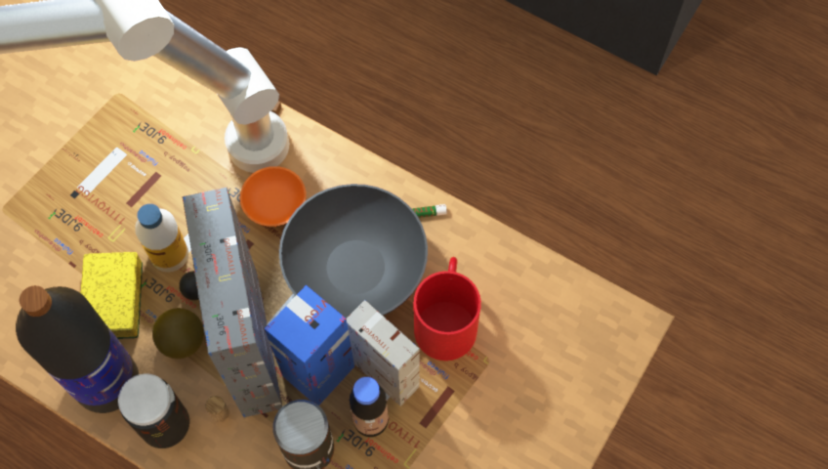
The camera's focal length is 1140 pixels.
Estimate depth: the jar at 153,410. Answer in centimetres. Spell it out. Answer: One hundred thirty-six centimetres.
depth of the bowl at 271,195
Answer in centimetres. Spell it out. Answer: One hundred sixty-one centimetres.
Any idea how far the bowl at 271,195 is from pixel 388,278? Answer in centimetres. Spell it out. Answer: Twenty-one centimetres.
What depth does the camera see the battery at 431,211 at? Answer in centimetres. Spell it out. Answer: One hundred fifty-nine centimetres.
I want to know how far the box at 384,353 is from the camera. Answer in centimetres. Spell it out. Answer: One hundred thirty-five centimetres.
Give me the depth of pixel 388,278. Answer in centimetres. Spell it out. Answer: One hundred fifty-six centimetres.
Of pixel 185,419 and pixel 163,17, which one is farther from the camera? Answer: Pixel 185,419.
